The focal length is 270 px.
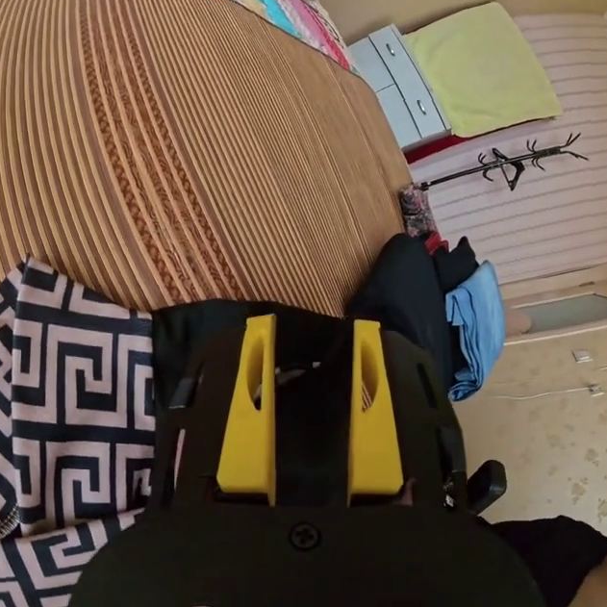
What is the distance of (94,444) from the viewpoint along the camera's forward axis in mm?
118

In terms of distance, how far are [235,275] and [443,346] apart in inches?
16.82

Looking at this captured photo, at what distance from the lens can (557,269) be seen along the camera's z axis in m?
1.719

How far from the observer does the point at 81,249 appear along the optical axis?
0.141 metres

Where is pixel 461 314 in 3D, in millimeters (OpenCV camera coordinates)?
(339, 18, 522)

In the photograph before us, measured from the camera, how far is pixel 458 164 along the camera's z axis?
175.3 centimetres

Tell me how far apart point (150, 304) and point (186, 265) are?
0.144 ft

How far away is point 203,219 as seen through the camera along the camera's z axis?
223 mm

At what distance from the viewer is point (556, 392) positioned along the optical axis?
902mm

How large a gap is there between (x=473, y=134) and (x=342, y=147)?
1.691m

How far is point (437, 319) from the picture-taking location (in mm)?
465

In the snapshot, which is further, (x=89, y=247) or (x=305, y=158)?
(x=305, y=158)

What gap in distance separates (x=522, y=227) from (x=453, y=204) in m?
0.631

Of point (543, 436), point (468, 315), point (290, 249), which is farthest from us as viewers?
point (543, 436)

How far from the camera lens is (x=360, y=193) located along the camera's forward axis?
515mm

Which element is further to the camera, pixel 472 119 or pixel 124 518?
pixel 472 119

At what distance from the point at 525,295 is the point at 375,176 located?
2.248m

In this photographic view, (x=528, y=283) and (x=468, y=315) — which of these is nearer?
(x=468, y=315)

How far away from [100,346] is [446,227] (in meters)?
2.396

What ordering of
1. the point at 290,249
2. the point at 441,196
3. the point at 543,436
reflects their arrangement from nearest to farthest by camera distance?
the point at 290,249, the point at 543,436, the point at 441,196

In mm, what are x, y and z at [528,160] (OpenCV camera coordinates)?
(1683, -1141, 1459)

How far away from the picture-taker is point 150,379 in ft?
0.524

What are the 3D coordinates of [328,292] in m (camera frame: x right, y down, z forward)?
(0.032, -0.014, 0.350)
